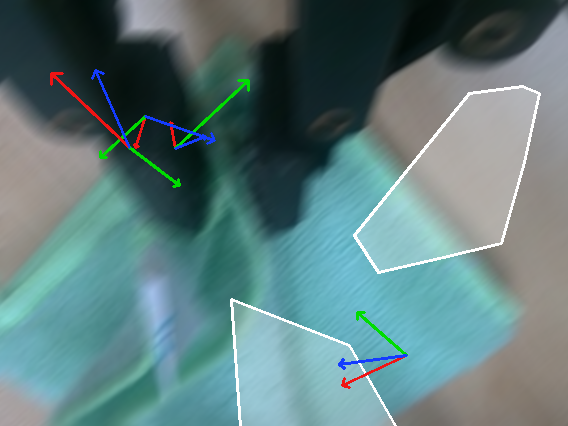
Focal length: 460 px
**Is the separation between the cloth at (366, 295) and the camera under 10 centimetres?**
no

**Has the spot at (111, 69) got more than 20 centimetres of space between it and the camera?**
no

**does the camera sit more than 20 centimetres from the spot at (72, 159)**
no

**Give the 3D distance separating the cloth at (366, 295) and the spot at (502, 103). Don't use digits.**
seven centimetres

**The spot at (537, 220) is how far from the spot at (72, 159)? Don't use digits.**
fourteen centimetres

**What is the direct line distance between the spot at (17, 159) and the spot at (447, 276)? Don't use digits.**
thirteen centimetres

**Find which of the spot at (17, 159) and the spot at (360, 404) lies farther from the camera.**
the spot at (360, 404)

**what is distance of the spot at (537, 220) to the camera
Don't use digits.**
fourteen centimetres

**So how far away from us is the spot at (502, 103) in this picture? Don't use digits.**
thirteen centimetres

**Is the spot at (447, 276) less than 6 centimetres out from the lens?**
no

